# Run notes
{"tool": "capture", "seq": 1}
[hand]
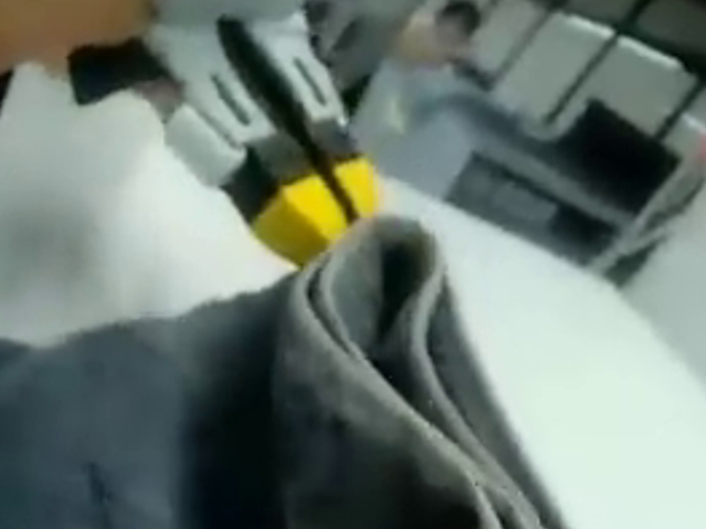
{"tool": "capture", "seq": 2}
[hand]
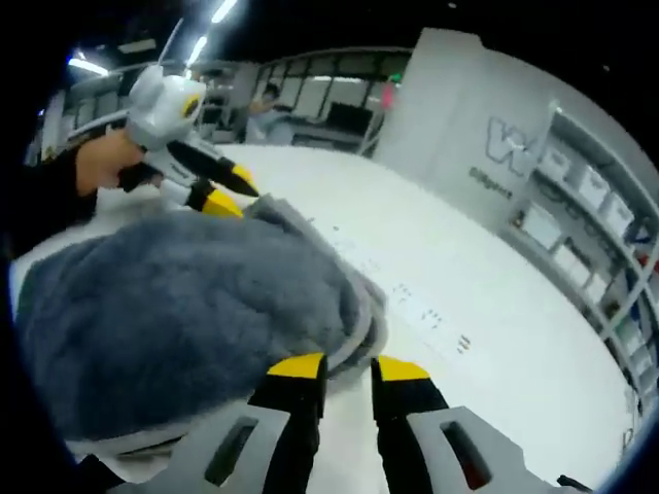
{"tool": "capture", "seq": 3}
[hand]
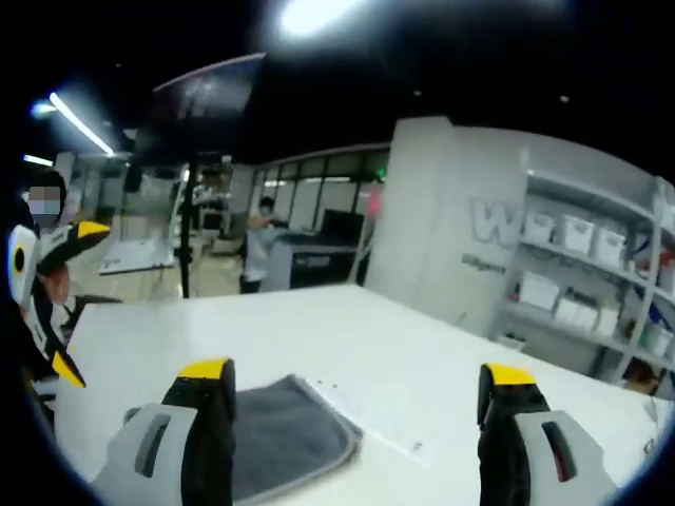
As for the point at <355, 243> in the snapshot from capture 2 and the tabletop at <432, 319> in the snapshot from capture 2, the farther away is the point at <355, 243> in the snapshot from capture 2.
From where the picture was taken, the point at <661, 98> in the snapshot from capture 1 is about 341 centimeters away.
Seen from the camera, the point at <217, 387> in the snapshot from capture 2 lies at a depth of 9 centimeters.
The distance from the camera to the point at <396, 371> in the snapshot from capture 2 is 9 centimeters.
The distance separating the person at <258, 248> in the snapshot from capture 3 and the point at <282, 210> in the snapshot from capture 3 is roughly 307 centimeters.
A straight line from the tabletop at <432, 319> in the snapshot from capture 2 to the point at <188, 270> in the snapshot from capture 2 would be 22 centimeters long.
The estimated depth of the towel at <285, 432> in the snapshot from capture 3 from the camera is 24 centimeters.
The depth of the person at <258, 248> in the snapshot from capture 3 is 246 centimeters.
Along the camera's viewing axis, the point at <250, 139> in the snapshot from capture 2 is 212 centimeters out.
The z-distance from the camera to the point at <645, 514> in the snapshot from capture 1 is 36 centimeters.
